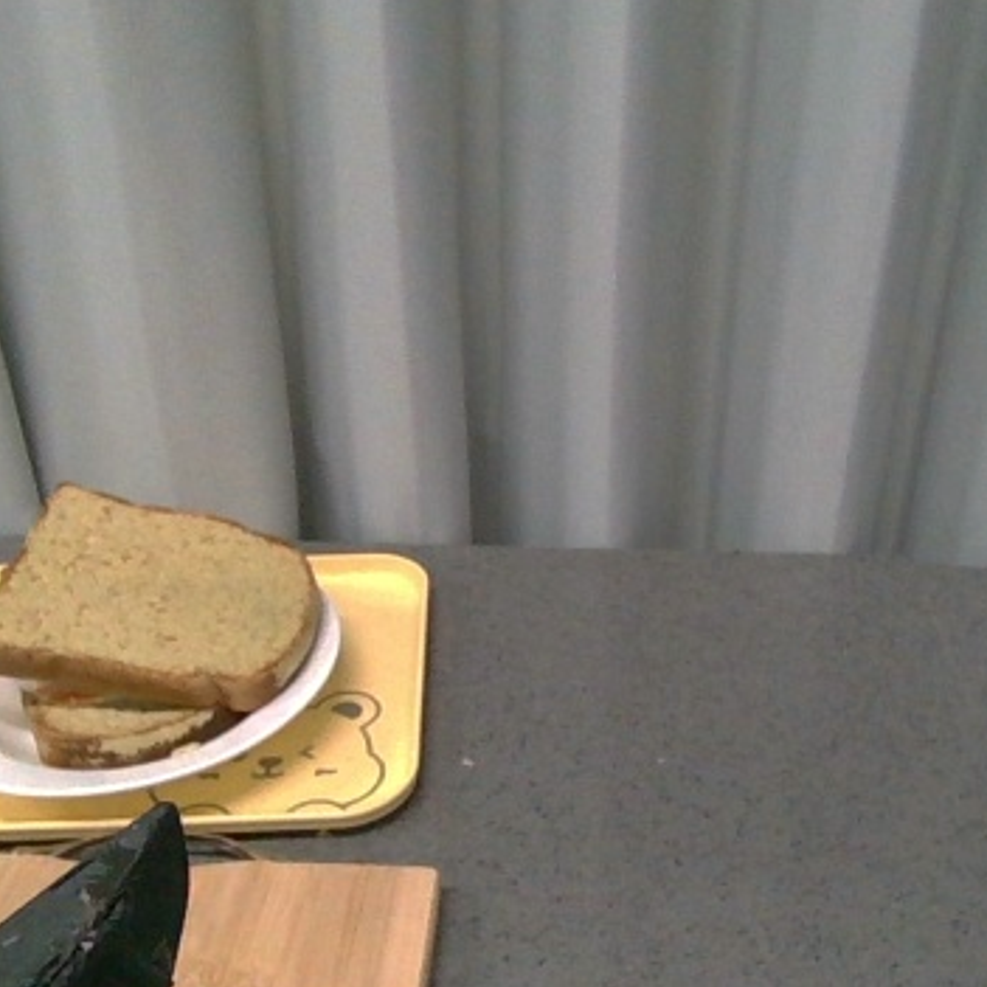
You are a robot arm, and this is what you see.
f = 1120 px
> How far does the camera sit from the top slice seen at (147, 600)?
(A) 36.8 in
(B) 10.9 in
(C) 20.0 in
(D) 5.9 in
C
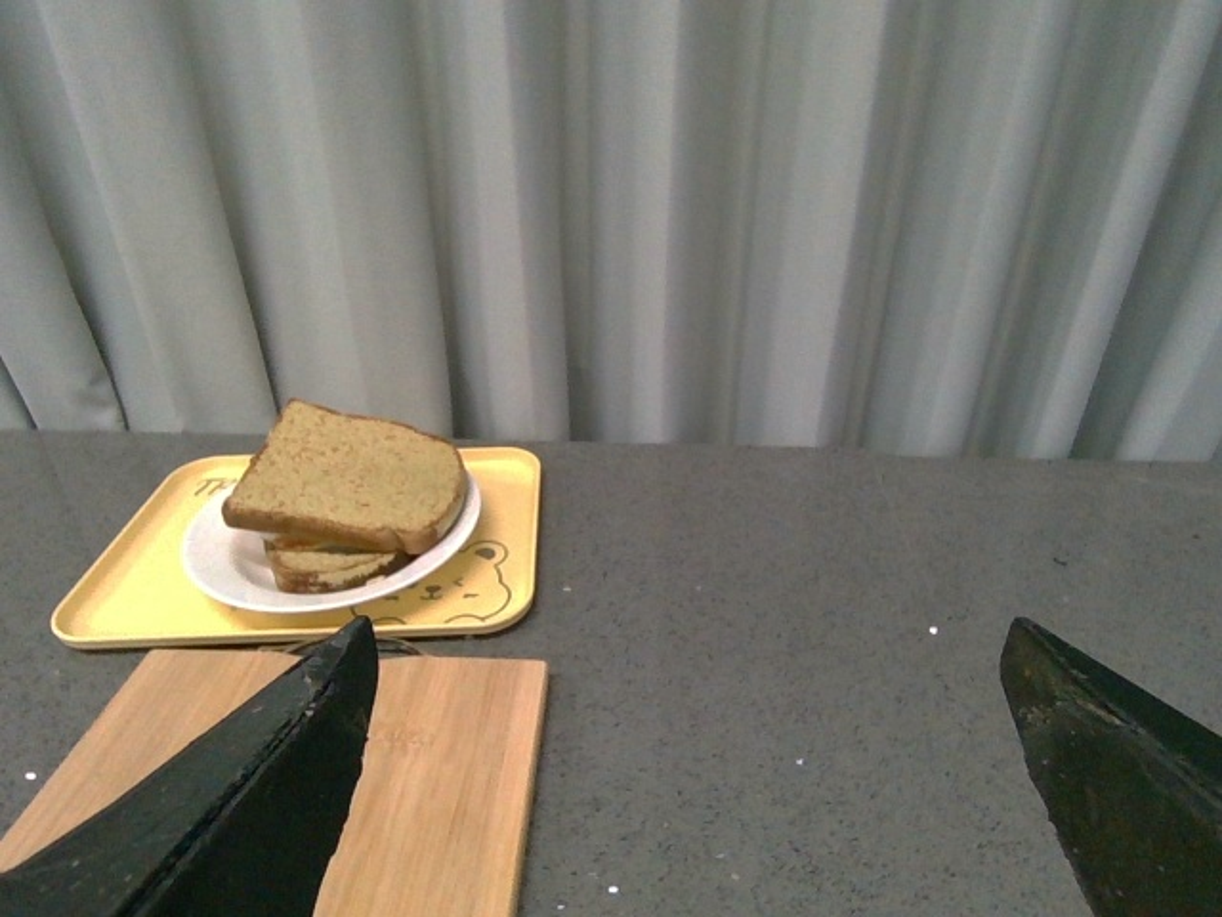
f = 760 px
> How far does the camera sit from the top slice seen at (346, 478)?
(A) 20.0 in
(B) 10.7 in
A
